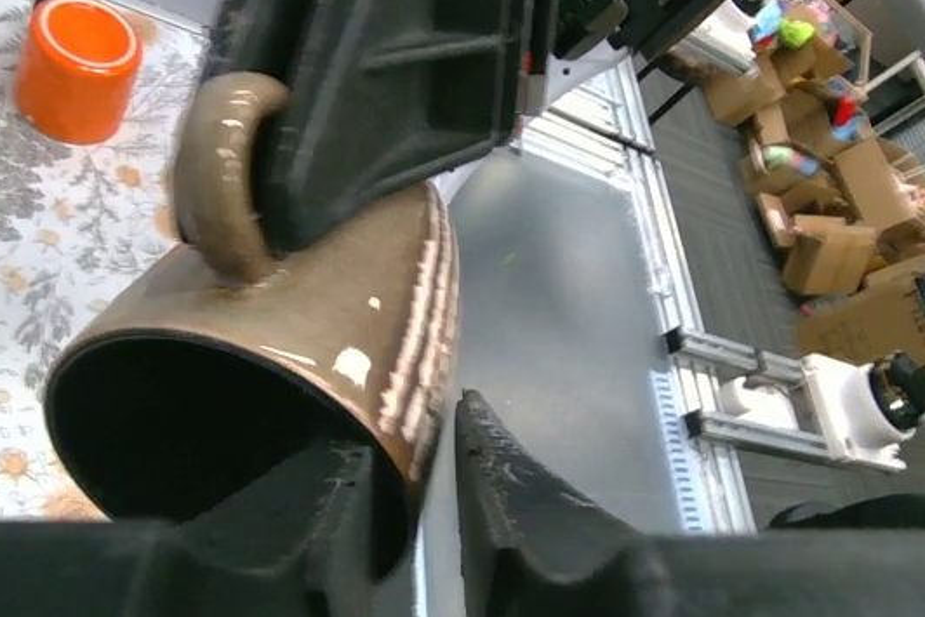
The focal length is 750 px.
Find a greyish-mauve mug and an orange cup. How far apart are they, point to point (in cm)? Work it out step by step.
Greyish-mauve mug: at (252, 357), depth: about 10.6 cm
Orange cup: at (84, 44), depth: about 58.8 cm
Gap across the image: about 32.9 cm
Depth gap = 58.8 - 10.6 = 48.2 cm
Straight-line distance = sqrt(gap across the image^2 + depth gap^2) = sqrt(32.9^2 + 48.2^2) = 58.4 cm
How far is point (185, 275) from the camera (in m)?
0.118
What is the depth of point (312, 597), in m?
0.066
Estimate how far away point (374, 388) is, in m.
0.114
